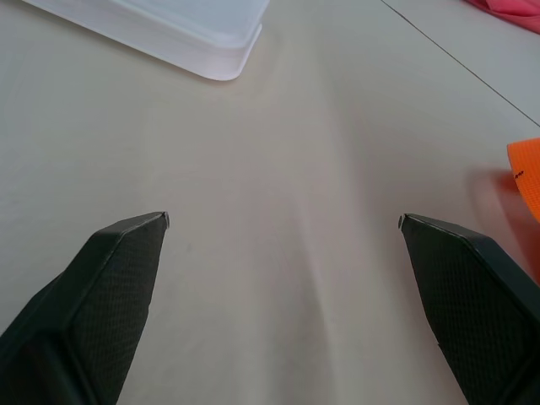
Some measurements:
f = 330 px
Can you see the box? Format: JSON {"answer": true}
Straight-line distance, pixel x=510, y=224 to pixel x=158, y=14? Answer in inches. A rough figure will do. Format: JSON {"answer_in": 9}
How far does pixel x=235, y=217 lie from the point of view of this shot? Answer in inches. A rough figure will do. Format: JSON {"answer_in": 6}
